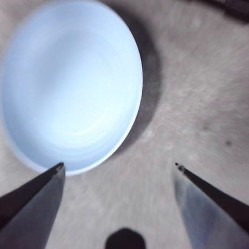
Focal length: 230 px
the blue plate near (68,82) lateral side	left
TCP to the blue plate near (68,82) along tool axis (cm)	18
